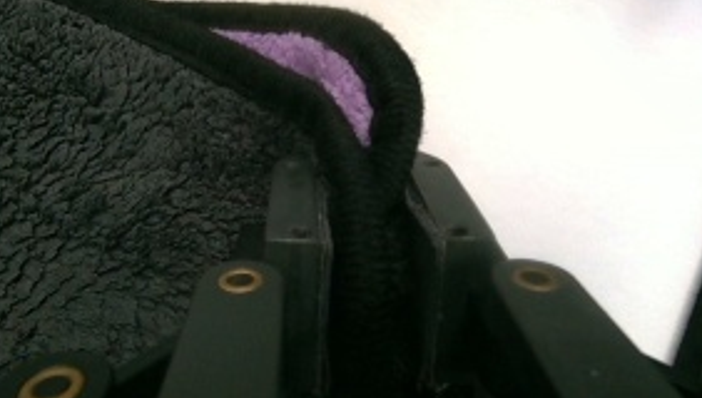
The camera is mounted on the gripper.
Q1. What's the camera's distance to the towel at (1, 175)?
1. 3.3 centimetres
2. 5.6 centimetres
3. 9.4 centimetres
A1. 3

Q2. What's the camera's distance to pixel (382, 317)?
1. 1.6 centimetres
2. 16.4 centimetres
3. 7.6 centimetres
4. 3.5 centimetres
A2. 3

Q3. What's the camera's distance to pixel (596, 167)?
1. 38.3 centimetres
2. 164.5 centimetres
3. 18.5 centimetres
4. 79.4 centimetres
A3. 3

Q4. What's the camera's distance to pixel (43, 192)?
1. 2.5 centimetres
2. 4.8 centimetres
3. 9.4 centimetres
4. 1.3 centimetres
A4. 3

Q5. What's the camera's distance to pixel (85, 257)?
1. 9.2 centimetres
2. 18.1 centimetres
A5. 1

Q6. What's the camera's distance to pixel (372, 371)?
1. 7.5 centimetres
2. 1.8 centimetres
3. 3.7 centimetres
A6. 1

